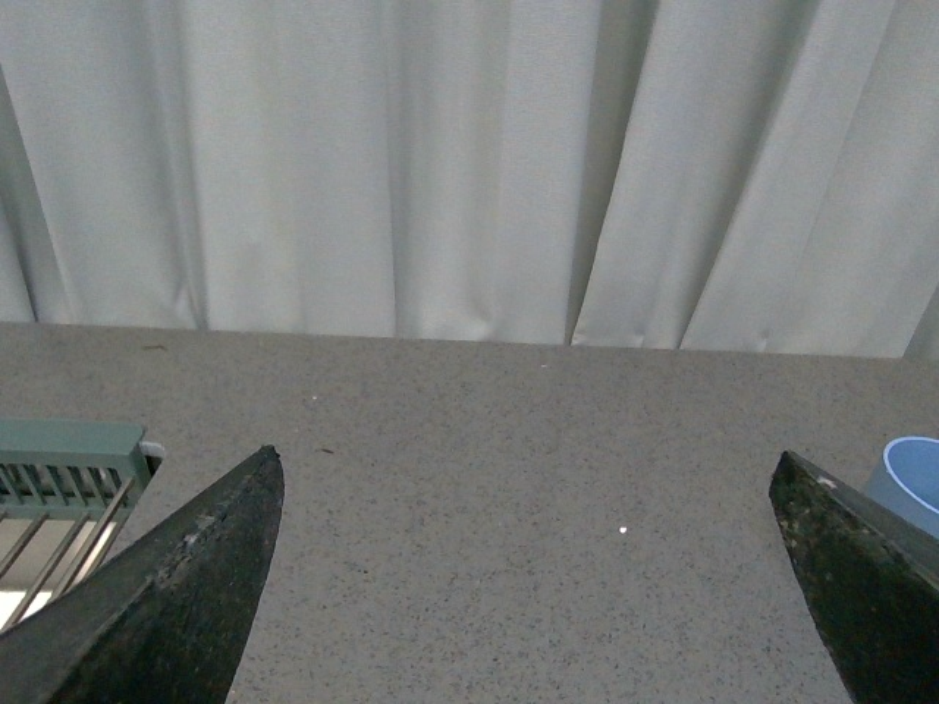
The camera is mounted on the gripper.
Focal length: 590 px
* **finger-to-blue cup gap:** 16.2 in
